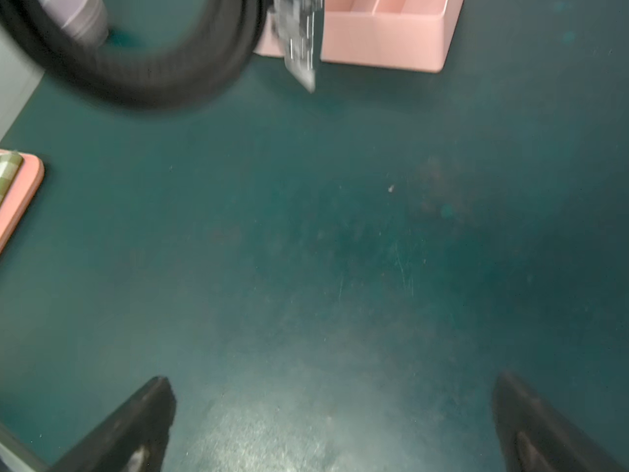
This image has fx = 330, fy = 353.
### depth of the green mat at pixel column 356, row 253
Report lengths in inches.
13.0 inches

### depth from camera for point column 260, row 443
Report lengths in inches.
12.0 inches

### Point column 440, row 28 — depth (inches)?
13.0 inches

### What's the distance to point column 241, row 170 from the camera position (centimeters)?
40.7 centimeters

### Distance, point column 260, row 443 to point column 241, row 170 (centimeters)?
27.0 centimeters

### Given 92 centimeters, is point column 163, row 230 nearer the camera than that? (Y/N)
Y

